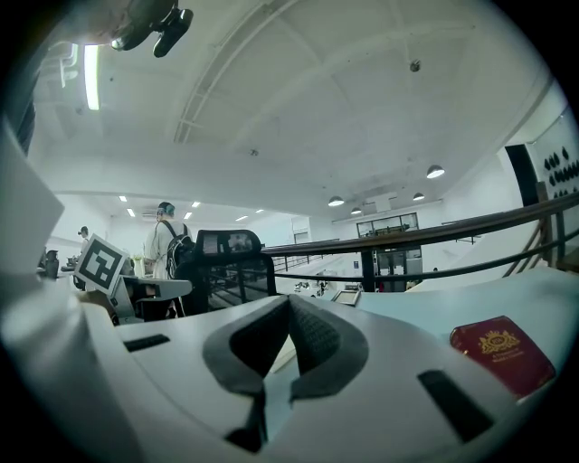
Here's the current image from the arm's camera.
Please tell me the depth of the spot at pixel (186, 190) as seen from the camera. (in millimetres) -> 2205 millimetres.
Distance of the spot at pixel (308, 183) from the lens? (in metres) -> 4.263 metres or so.
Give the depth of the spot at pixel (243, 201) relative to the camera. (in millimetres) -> Around 3035 millimetres.
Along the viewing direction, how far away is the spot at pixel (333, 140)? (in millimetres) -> It's 2798 millimetres away.
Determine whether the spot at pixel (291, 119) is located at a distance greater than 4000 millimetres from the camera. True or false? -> False.
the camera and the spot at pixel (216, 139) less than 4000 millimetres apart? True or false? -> True.
